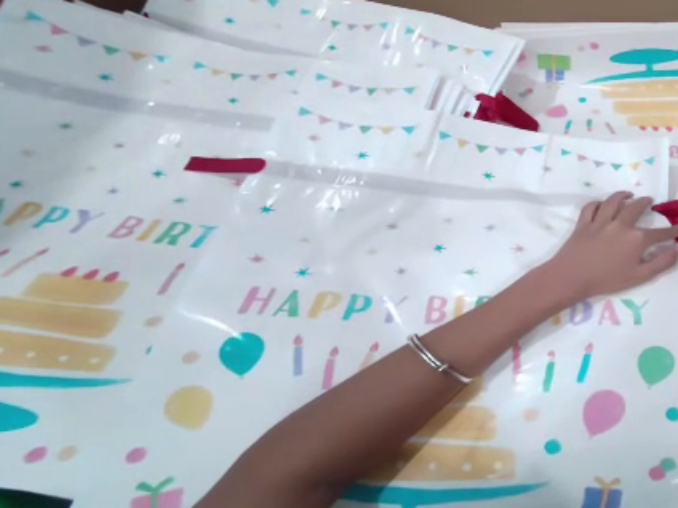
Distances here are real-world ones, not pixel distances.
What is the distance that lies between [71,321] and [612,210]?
438 mm

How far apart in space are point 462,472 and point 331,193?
32.2 centimetres

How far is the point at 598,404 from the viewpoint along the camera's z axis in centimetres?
33.3

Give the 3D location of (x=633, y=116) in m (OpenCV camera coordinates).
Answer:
(0.334, -0.227, 0.534)

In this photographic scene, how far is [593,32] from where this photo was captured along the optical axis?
50.9 cm

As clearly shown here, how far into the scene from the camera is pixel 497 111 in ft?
1.739

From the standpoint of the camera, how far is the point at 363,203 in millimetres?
506

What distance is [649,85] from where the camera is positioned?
0.530 m

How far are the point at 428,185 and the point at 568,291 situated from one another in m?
0.204

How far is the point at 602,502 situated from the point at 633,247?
9.32 inches

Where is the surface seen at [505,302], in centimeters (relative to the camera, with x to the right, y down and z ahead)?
(11.6, 5.2, 38.2)

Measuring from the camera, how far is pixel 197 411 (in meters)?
0.446

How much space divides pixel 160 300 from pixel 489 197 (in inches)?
11.08

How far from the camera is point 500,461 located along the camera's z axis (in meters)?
0.351

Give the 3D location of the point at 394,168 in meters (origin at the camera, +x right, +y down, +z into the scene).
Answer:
(0.046, -0.108, 0.508)

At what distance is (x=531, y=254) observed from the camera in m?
0.426

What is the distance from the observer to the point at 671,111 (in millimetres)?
519
